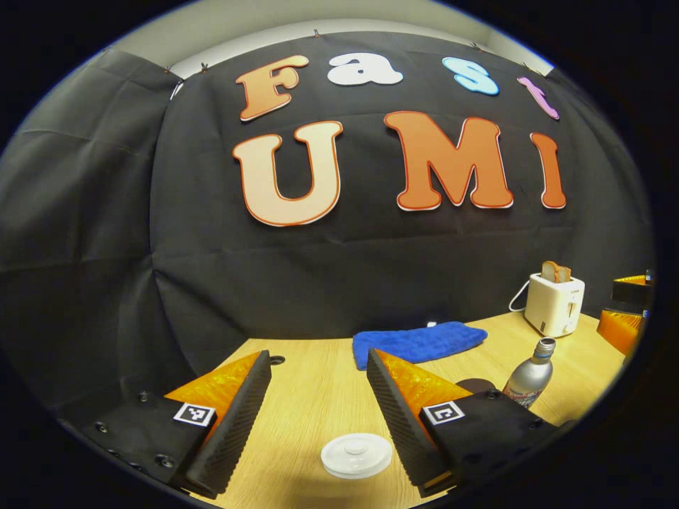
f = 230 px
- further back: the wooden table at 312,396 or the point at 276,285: point at 276,285
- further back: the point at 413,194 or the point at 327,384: point at 413,194
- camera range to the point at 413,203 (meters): 0.54
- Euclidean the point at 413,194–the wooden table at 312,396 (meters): 0.57
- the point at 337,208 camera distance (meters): 0.57
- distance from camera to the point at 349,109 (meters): 0.51
